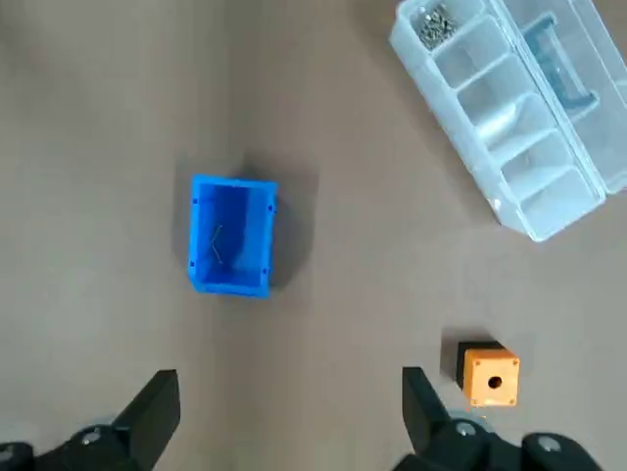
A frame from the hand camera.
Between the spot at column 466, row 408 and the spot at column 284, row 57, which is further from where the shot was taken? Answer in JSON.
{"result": "spot at column 466, row 408"}
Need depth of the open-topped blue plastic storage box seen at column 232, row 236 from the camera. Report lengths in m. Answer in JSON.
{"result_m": 0.603}
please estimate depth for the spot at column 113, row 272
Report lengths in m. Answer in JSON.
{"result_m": 0.611}
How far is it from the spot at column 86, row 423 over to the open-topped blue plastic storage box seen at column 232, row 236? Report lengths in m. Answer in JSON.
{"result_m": 0.421}
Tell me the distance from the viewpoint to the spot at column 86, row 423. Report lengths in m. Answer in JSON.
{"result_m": 0.653}
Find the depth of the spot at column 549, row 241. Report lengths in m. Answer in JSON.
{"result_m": 0.602}
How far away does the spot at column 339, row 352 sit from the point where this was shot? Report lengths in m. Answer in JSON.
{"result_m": 0.632}
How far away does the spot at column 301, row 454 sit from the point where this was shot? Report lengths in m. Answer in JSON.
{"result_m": 0.661}
